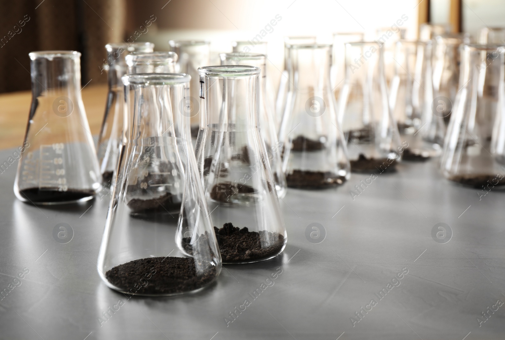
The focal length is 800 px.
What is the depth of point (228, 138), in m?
0.564
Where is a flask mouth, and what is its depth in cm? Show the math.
Location: (156, 79)
Opposite edges: (122, 79), (190, 78)
Span in pixels = √((190 - 122)² + (79 - 78)²) = 68 px
Physical span ≈ 4.3 cm
Depth = focal length × physical span / span in pixels = 800 × 4.3 / 68 = 50.6 cm
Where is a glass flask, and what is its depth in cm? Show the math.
Location: (156, 197)
Opposite edges: (158, 73), (159, 295)
Span in pixels = √((159 - 158)² + (295 - 73)²) = 222 px
Physical span ≈ 14.4 cm
Depth = focal length × physical span / span in pixels = 800 × 14.4 / 222 = 51.9 cm
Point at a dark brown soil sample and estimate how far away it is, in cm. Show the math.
Location: (161, 276)
Opposite edges: (107, 277), (216, 274)
Span in pixels = √((216 - 107)² + (277 - 274)²) = 109 px
Physical span ≈ 6.9 cm
Depth = focal length × physical span / span in pixels = 800 × 6.9 / 109 = 50.6 cm
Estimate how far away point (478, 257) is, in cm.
56.4
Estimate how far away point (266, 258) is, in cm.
56.1
